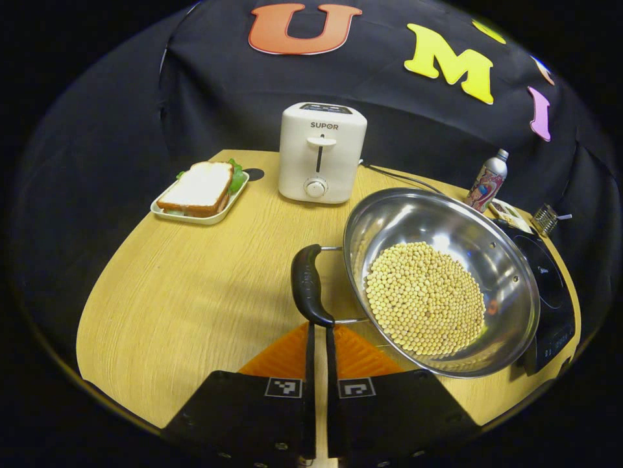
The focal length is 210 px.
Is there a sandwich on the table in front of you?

Yes, there is.

What is the depth value of the steel pot located at [498, 260]? Give it in millimeters. A rough figure will do. Leave out the unit.

217

Has the bottle located at [487, 182] got more than 600 mm of space between it and the camera? (Y/N)

N

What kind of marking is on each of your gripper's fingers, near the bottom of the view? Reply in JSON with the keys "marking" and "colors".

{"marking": "square fiducial tag", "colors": ["black", "white"]}

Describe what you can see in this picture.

A wooden table holds a sandwich on a dish, a white toaster, a bottle and a metal pan of small round beans, with a black cloth and colourful letters behind and a gripper in front.

how much further back is the surface at [214, 95] compared to the surface at [330, 210]
Give it in millimeters. A rough figure will do. Leave out the unit.

84

